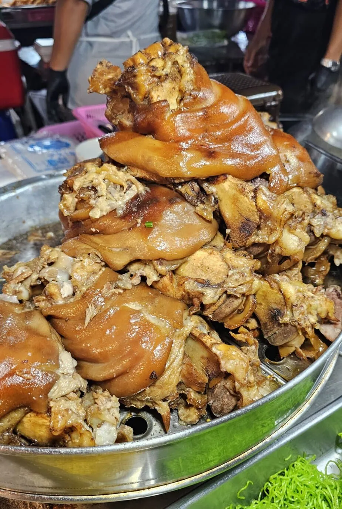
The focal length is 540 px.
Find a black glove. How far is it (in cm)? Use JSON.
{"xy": [56, 93], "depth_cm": 180.1}
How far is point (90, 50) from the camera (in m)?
1.768
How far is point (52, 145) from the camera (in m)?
1.423
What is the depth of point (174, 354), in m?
0.819
